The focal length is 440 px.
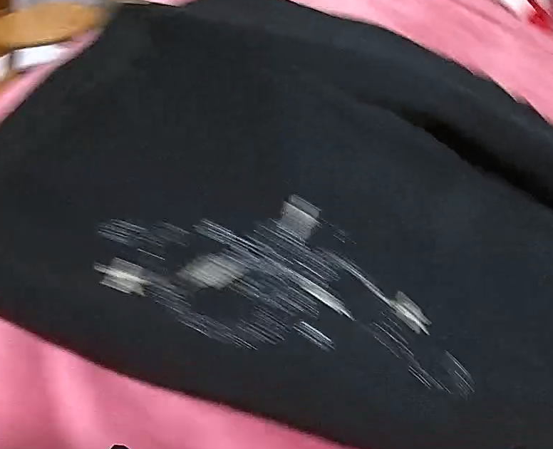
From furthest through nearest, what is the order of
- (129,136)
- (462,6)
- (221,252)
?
(462,6), (129,136), (221,252)

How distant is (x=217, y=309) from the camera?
14.6cm

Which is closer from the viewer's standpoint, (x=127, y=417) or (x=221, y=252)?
(x=127, y=417)

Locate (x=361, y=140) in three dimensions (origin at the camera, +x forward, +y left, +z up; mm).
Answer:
(226, -43, 45)

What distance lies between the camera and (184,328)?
13.9 centimetres

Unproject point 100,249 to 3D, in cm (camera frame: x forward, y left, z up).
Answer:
(15.0, 6.3, -0.7)

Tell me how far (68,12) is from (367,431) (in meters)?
1.029

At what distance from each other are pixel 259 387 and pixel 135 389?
1.59 inches

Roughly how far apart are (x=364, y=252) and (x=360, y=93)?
0.109 metres

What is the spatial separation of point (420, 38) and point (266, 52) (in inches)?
11.50

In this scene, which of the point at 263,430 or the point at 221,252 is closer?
the point at 263,430

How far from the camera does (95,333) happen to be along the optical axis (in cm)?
13.1

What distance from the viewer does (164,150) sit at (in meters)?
0.190

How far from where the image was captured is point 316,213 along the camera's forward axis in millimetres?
187

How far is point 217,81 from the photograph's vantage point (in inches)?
9.07

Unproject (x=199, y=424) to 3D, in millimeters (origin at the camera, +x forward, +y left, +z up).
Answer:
(124, 25, -60)

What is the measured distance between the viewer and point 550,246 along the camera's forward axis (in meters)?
0.229

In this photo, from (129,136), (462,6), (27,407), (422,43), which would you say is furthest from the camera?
(462,6)

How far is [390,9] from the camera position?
1.668 feet

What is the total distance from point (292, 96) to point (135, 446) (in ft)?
0.610

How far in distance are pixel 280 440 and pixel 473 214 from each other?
6.31 inches

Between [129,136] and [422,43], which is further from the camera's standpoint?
[422,43]

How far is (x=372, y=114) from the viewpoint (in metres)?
0.239
